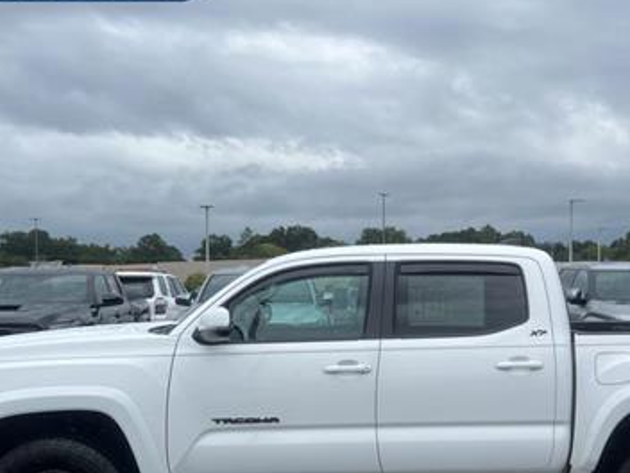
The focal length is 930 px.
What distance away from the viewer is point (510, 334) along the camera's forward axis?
17.5 feet

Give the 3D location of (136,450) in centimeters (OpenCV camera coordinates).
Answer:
(-101, 121, 528)

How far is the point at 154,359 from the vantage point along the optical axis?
5369mm

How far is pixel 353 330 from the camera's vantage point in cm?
540

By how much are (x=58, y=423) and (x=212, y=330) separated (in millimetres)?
1113

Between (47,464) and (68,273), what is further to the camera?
(68,273)

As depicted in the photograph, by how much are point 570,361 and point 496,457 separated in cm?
70

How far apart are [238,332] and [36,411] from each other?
1.21 m

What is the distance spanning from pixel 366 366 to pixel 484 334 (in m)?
0.72

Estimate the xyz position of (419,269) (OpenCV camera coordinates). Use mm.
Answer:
(628, 200, 5574)

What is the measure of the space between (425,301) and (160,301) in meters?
13.9

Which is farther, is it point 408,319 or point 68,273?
point 68,273

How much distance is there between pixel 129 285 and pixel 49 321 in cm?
884

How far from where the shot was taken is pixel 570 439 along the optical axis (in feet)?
17.1

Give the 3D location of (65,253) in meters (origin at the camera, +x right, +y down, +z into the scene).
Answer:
(-17.20, 1.25, 65.83)

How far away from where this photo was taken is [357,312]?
547 cm

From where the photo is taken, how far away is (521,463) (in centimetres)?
522

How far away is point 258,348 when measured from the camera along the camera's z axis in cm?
534

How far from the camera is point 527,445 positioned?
5199mm

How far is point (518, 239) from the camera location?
21847 mm
